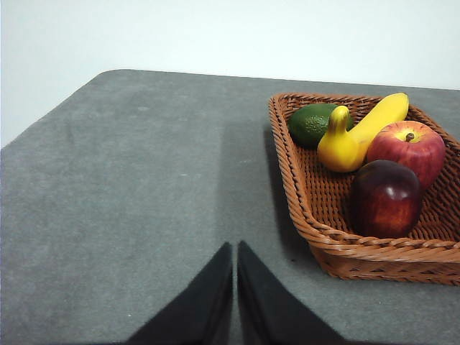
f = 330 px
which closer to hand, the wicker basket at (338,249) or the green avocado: the wicker basket
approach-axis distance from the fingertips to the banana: 28.0cm
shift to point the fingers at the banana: right by 17.0cm and up by 0.0cm
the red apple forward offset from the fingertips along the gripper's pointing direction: 18.9cm
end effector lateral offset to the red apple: right by 16.0cm
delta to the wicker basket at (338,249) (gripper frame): right by 6.5cm, down by 4.9cm and forward by 7.5cm
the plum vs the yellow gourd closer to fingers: the plum
